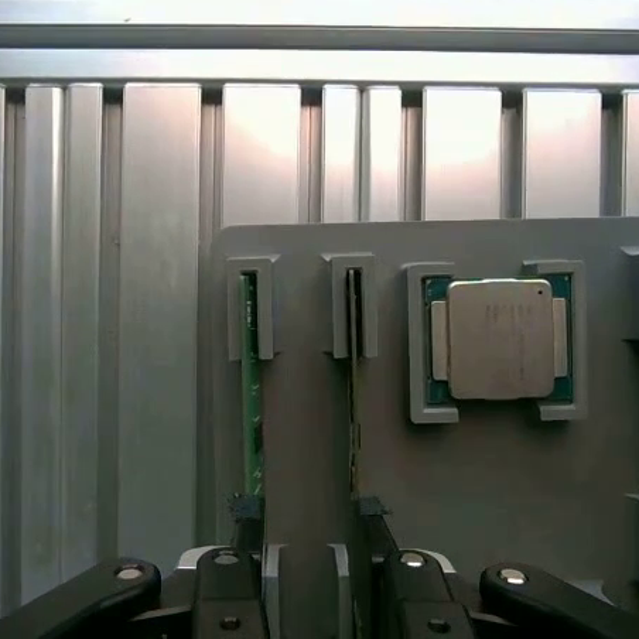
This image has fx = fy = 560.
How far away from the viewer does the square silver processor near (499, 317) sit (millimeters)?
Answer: Approximately 199 millimeters.
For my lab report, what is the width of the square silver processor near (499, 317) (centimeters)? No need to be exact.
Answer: Approximately 4 centimeters.
